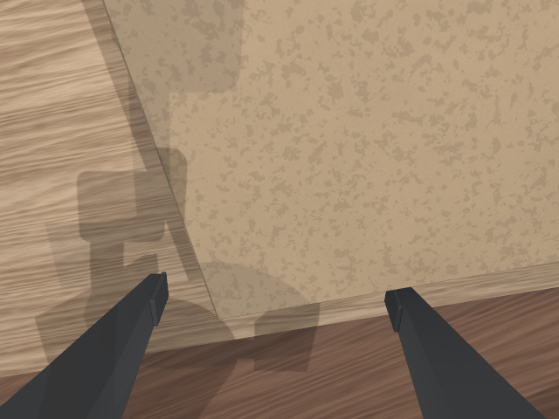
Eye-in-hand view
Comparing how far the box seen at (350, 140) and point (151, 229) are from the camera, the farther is point (151, 229).
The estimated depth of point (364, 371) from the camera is 0.268 metres.
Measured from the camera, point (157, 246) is 0.227 metres away.
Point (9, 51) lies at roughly 0.183 metres from the camera.
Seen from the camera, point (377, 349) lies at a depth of 0.260 metres.
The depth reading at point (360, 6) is 0.102 metres.
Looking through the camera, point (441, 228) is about 0.129 metres away.
